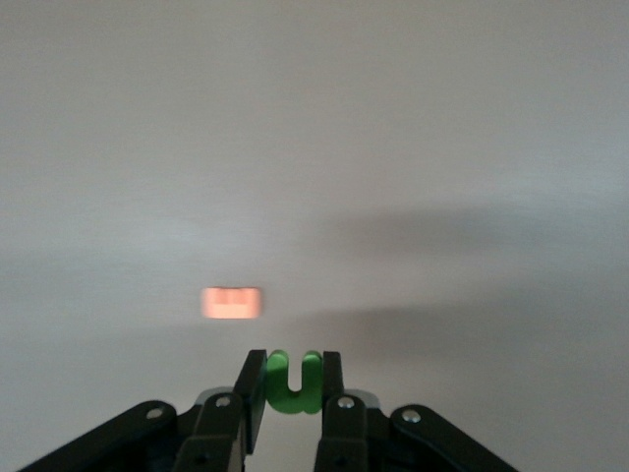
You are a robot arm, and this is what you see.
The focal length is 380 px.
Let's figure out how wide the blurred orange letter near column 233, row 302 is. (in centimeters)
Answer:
2.0cm
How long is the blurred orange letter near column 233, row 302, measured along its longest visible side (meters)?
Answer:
0.043m
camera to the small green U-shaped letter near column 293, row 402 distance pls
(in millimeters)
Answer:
144mm
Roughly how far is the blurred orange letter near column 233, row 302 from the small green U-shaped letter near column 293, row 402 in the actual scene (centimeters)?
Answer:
12.0cm
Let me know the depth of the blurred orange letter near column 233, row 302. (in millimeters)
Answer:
253mm
